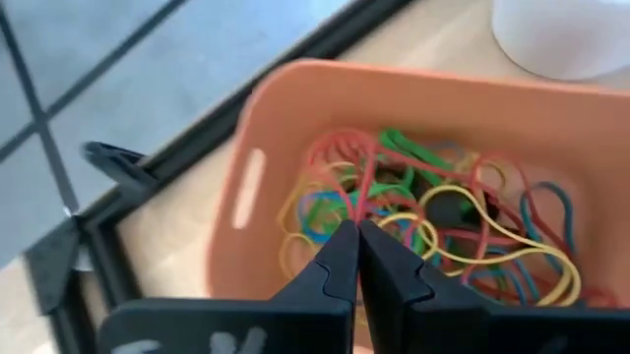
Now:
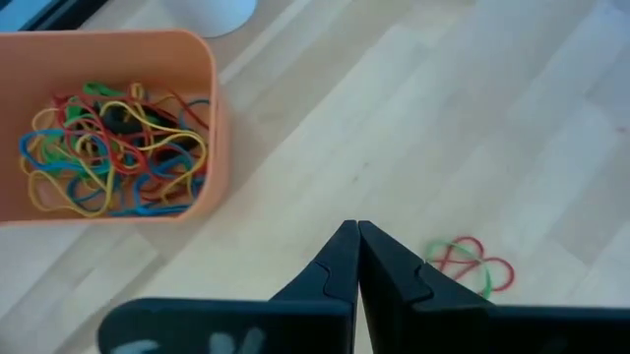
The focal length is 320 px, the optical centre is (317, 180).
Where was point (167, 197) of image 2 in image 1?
hidden
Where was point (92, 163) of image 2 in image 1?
hidden
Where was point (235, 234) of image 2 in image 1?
out of view
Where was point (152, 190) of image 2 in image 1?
hidden
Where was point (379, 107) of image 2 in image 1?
out of view
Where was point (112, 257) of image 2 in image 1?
out of view
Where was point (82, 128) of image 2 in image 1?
[379, 200]
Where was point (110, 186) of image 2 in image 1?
hidden
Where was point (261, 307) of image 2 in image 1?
on the gripper
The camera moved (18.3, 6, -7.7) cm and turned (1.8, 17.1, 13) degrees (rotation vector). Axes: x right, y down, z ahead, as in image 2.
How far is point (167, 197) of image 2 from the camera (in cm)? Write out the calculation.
Same point in image 1: hidden, so can't triangulate
Depth ~ 28.4 cm
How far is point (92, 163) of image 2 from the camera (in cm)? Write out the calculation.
Same point in image 1: hidden, so can't triangulate
Depth ~ 27.3 cm
